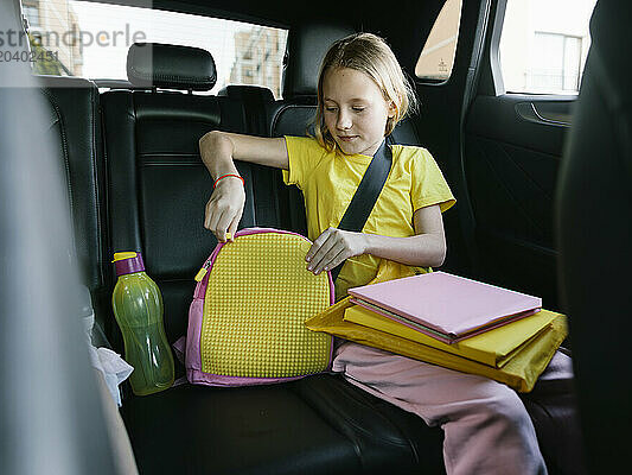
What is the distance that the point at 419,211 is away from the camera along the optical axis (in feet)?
4.67

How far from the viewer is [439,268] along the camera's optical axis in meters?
1.68

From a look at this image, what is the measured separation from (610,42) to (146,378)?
1.13m

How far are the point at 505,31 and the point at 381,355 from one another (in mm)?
1047

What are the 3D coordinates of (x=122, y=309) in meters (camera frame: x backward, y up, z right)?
(-1.28, -0.15, -0.41)

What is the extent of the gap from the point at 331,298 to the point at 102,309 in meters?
0.54

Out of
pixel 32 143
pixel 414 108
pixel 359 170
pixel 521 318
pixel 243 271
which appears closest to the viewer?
pixel 32 143

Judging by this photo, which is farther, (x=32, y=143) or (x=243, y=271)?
(x=243, y=271)

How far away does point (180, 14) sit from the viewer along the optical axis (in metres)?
1.85

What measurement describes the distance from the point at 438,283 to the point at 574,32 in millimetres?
743

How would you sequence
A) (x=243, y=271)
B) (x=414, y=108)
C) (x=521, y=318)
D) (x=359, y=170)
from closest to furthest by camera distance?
(x=521, y=318) → (x=243, y=271) → (x=359, y=170) → (x=414, y=108)

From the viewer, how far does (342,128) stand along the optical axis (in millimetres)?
1364

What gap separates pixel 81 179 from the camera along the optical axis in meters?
1.39

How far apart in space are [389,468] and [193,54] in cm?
112

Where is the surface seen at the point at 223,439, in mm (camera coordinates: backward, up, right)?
(-964, -323, -147)

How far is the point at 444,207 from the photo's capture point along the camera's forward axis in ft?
4.83

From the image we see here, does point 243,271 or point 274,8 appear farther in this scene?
point 274,8

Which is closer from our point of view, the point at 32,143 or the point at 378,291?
the point at 32,143

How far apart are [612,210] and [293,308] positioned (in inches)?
35.6

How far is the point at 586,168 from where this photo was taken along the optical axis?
1.11 ft

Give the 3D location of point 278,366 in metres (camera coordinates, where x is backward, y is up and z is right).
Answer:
(-1.17, -0.25, -0.07)

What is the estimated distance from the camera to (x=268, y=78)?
192 centimetres

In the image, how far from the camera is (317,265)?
47.9 inches
